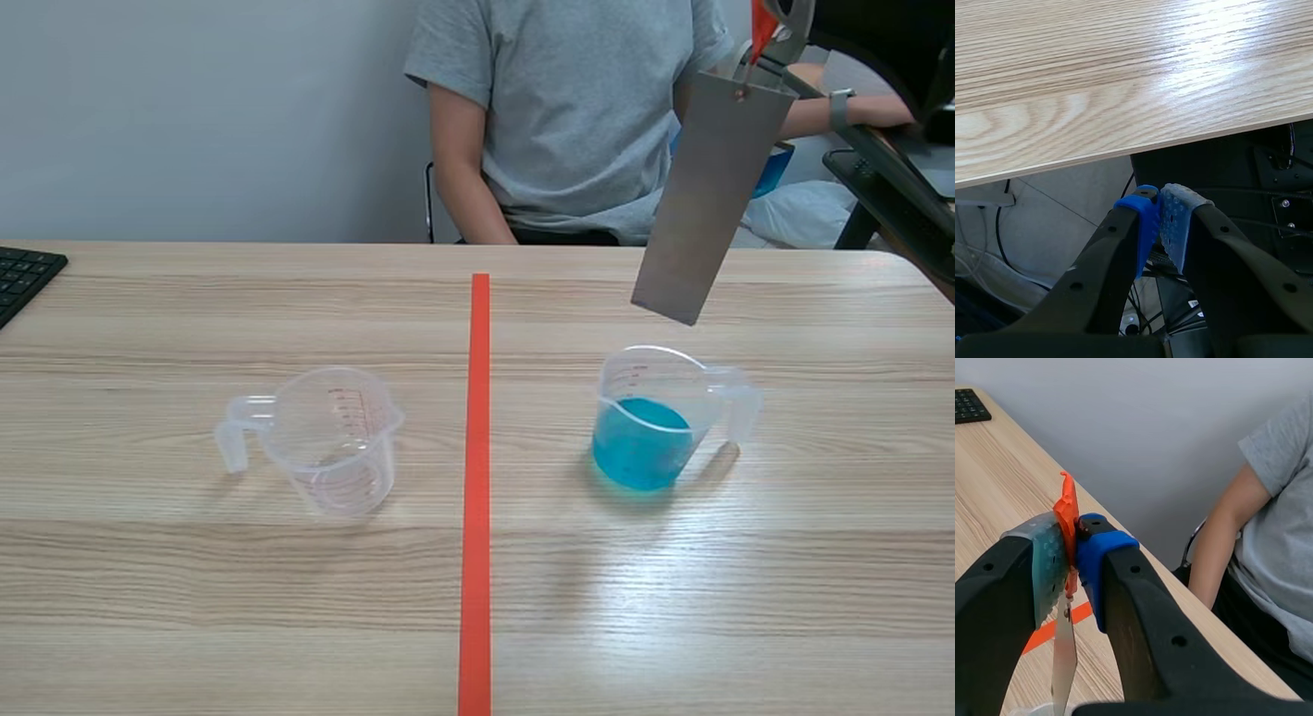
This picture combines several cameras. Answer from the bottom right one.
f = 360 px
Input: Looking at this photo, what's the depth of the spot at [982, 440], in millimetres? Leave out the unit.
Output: 703
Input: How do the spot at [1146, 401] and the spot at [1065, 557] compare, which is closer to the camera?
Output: spot at [1065, 557]
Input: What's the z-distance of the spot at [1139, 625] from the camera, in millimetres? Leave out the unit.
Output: 73
